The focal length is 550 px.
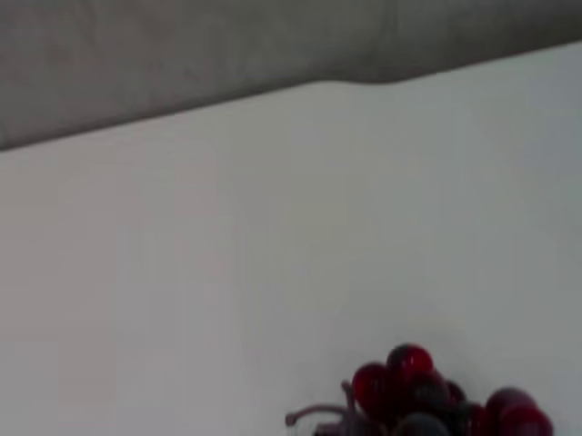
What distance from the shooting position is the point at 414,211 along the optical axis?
1.046 ft

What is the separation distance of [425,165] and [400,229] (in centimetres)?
5.5

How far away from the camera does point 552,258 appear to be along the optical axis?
28.5cm

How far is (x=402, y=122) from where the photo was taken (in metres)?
0.373

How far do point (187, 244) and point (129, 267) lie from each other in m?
0.035

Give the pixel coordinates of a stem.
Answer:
(316, 410)

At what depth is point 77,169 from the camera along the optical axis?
1.269 feet

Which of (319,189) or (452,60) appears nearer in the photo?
(319,189)

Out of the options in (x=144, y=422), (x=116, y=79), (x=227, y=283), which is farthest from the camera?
(x=116, y=79)

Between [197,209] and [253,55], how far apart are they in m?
0.107

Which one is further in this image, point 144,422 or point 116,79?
point 116,79

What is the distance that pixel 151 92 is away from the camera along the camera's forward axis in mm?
368

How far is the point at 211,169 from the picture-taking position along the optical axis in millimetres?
367

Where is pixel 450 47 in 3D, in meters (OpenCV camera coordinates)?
(0.114, -0.120, 0.386)

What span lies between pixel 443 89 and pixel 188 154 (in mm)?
183

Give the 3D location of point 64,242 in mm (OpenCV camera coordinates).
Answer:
(-135, 14, 341)

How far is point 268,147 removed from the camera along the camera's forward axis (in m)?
0.373

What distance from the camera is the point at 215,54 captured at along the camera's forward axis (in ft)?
1.160
